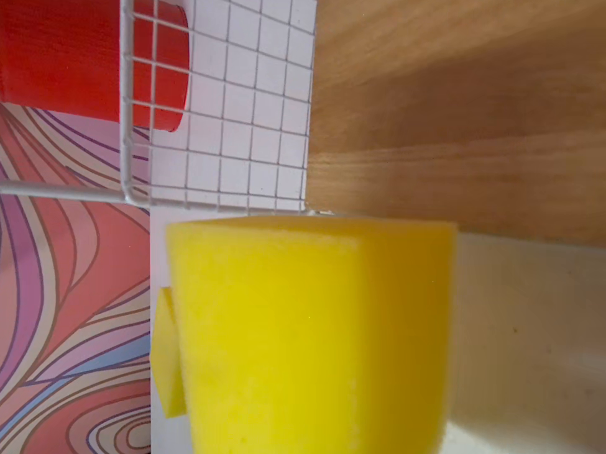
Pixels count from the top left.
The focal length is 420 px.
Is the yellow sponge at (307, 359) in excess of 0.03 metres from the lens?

yes

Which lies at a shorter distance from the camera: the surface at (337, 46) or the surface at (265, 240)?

surface at (265, 240)

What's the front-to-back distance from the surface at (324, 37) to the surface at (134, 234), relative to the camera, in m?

0.423

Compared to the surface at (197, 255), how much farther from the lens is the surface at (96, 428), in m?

0.485

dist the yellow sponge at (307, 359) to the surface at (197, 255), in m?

0.042

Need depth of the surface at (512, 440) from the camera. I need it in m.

0.108

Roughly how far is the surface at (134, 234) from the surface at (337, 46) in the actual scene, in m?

0.500

